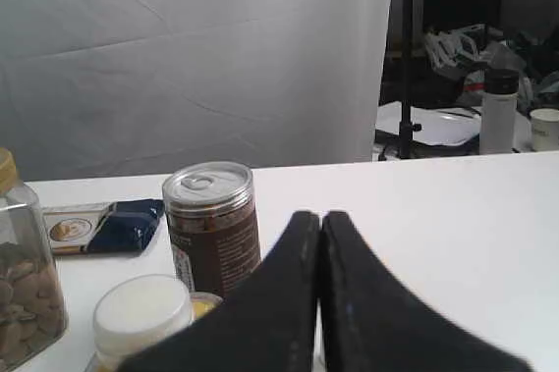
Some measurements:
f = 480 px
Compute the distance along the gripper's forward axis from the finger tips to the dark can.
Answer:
Roughly 22.9 centimetres.
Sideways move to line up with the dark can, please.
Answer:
Left 7.9 centimetres.
